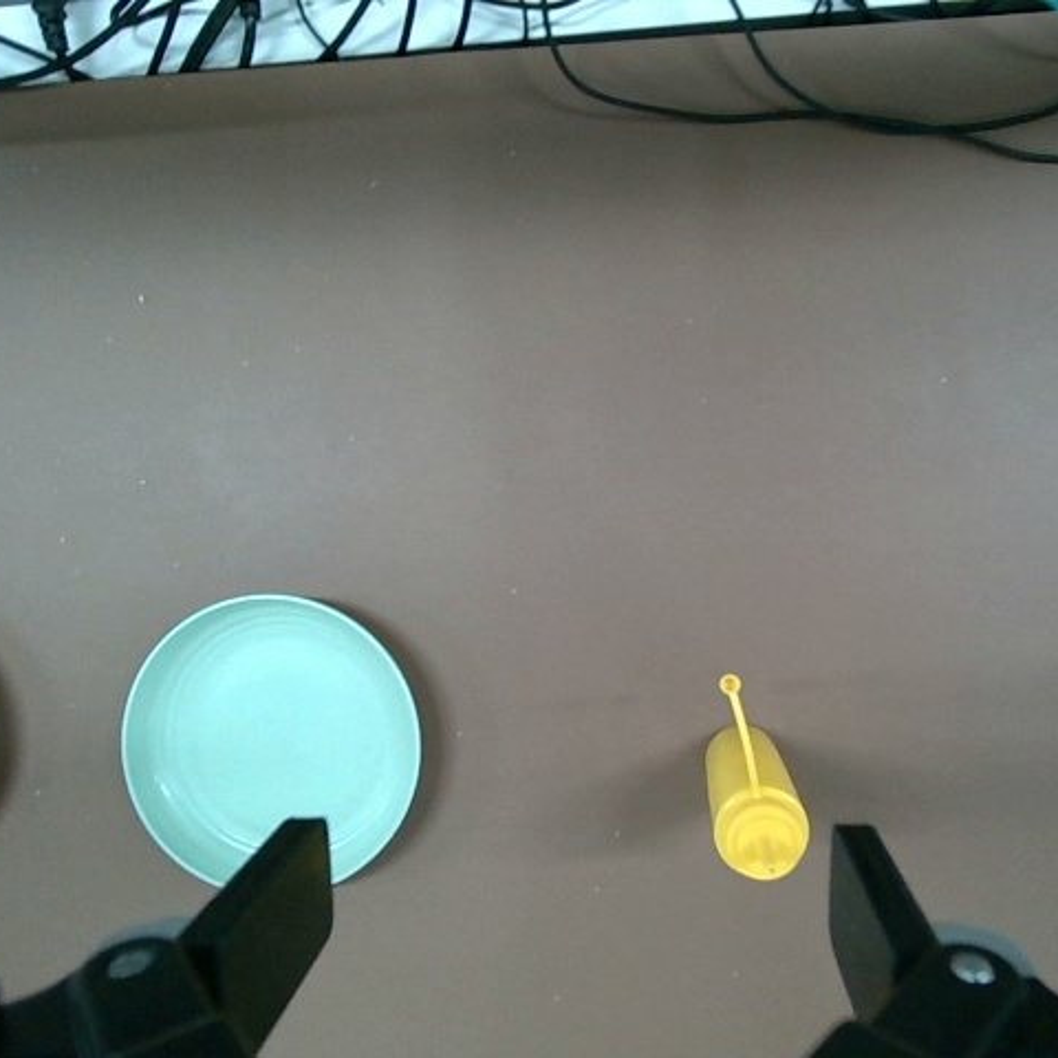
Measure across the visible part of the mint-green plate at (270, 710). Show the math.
True size: about 19.8 cm
Edge pixels: (121, 744), (419, 733)
Size in pixels = sqrt((419 - 121)^2 + (744 - 733)^2) = 298 px
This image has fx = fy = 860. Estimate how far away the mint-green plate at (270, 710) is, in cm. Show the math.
Depth = focal length * true size / size in pixels = 860 * 19.8 / 298 = 57.1 cm
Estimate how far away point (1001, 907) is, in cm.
56.0
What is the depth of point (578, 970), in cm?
57.2
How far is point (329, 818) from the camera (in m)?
0.57
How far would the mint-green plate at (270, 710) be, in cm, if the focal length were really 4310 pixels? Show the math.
Depth = focal length * true size / size in pixels = 4310 * 19.8 / 298 = 286.4 cm
